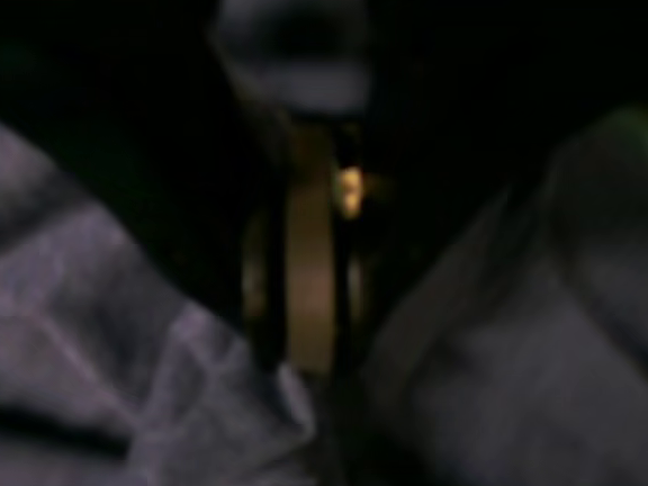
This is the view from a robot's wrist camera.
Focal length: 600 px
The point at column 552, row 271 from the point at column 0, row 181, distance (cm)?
15.3 cm
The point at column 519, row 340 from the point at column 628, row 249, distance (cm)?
5.1 cm
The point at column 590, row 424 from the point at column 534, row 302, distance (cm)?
4.2 cm
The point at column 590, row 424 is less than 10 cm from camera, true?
no
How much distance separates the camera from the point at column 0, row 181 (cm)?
13.7 cm
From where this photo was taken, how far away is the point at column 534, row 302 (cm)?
18.3 cm
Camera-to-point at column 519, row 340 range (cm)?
18.4 cm
